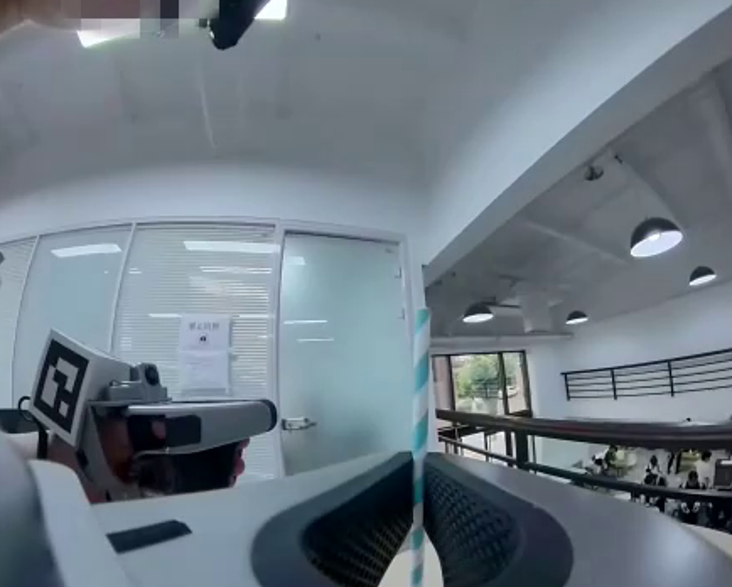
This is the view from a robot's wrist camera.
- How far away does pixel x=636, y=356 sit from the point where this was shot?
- 358 cm
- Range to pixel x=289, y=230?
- 189 cm
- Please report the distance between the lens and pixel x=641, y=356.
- 346 cm
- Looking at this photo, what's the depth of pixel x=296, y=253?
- 187 cm
